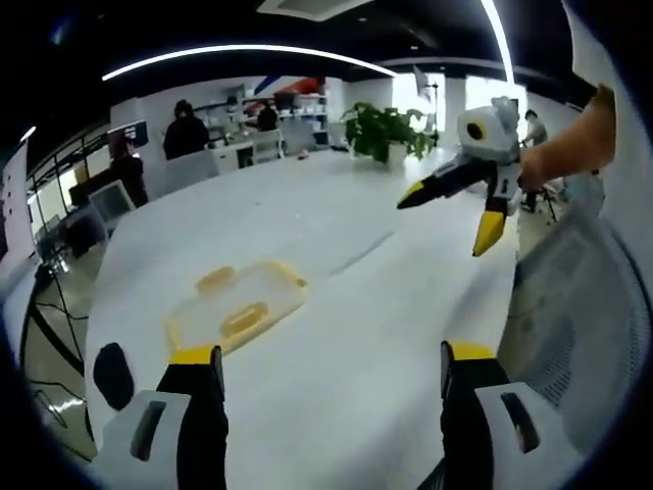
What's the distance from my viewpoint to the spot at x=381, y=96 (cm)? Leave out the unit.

480.4

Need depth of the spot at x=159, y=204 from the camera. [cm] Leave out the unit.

67.9

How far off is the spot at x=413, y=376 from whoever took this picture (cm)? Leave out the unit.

17.4

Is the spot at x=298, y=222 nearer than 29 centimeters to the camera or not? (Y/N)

N

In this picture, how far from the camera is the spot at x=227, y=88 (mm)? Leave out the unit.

3436

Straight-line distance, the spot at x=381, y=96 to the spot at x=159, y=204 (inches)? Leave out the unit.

237.7

